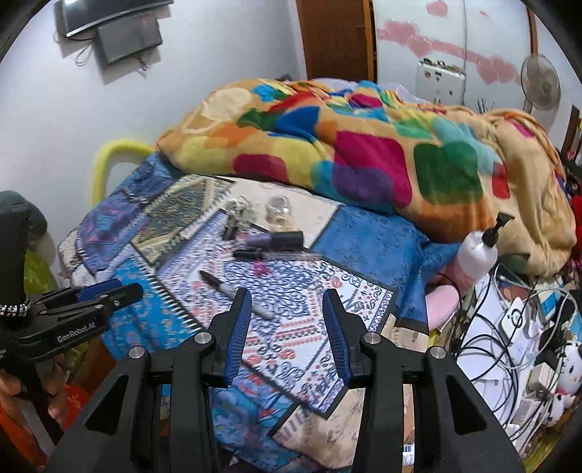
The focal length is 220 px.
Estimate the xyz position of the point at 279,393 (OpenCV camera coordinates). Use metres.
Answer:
(-0.005, 0.165, 0.203)

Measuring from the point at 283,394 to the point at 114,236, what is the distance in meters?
0.477

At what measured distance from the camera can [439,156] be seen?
32.0 centimetres

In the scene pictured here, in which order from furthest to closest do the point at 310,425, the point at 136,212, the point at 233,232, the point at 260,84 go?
the point at 260,84
the point at 136,212
the point at 233,232
the point at 310,425

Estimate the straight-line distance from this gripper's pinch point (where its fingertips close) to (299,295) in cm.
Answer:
15.1

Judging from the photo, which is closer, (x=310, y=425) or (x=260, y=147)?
(x=310, y=425)

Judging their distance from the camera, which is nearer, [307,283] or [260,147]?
[307,283]

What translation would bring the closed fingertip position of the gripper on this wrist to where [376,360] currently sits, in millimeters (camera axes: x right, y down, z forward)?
(30, 4, -65)

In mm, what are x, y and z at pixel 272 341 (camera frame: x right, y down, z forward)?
(-14, 117, 243)

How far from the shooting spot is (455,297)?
28.8 cm

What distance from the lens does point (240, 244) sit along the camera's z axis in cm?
34.4

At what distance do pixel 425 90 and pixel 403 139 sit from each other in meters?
1.337

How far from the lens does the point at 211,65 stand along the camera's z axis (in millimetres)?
1261

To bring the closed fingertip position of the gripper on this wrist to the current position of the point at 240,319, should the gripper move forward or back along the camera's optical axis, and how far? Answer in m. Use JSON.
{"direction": "back", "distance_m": 0.032}

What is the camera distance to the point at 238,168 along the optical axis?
49.5 cm

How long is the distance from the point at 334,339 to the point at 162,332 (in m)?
0.277

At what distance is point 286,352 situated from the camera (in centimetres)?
23.2

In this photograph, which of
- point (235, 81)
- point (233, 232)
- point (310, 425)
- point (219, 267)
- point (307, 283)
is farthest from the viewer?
point (235, 81)

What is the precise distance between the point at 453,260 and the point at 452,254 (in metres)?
0.011

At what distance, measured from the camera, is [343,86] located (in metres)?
0.857

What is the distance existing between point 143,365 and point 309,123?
52.4 cm

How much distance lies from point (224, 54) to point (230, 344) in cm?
201.4

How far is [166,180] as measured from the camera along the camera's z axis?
0.538 meters

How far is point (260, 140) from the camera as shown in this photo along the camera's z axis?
0.475 meters

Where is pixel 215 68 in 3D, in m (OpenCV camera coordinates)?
(-0.530, -1.330, 1.305)

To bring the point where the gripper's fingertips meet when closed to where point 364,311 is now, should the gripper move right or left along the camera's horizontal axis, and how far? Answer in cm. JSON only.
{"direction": "right", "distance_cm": 9.5}

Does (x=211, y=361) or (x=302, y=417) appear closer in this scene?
(x=211, y=361)
